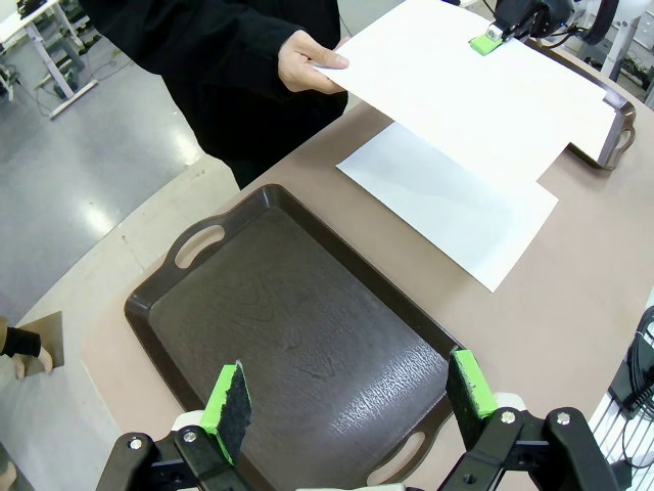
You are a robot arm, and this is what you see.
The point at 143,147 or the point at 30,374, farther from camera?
The more distant is the point at 143,147.
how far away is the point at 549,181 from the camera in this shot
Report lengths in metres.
Estimated at 0.52 meters.
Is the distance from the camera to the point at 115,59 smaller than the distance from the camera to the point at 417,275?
No
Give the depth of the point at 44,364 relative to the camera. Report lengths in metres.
About 1.32 meters from the camera.
